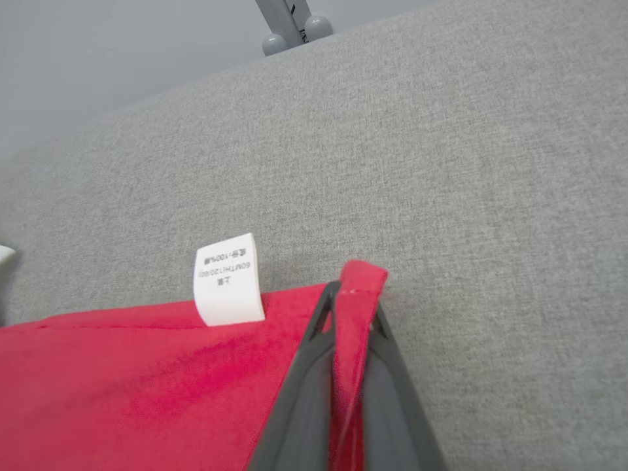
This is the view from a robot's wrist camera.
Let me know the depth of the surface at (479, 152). 14.4 cm
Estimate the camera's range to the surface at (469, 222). 13.1 cm
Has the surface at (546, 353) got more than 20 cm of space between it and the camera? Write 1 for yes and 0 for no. 0
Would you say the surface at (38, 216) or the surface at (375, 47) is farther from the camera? the surface at (38, 216)
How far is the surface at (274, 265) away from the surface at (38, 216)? 22.0 cm
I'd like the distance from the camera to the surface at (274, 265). 15.5 cm
